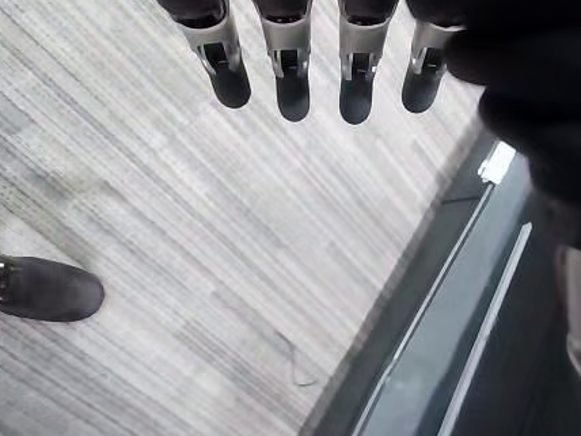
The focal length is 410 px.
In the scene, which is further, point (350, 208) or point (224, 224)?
point (350, 208)

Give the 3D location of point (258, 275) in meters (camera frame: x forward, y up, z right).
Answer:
(0.630, -0.084, -0.045)

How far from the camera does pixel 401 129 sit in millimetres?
790

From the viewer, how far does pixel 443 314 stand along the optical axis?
0.610m

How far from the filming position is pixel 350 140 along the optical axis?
0.733 meters

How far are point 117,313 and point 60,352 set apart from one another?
69 millimetres

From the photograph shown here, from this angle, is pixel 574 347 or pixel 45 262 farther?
pixel 45 262

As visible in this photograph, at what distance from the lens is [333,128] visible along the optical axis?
721mm

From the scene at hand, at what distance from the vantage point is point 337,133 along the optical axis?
72.2 cm

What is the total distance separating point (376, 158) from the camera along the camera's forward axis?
0.753 metres

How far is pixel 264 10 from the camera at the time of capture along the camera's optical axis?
12.4 cm

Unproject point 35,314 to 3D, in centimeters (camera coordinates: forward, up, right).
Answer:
(48.4, -10.2, -26.9)

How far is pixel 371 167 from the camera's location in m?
0.746

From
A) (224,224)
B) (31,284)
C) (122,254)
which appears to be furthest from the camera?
(224,224)

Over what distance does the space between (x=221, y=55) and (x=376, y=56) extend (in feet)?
0.184

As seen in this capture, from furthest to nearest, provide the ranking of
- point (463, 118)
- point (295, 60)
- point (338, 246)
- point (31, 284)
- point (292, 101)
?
point (463, 118) → point (338, 246) → point (31, 284) → point (292, 101) → point (295, 60)

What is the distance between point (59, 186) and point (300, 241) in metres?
0.329

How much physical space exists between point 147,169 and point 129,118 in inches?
2.75

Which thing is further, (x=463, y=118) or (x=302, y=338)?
(x=463, y=118)

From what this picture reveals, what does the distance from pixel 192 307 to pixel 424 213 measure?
0.464 metres

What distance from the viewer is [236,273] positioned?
2.026 ft

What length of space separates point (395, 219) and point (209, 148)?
1.167 ft

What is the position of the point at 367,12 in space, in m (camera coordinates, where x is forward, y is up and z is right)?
(0.121, 0.061, 0.023)
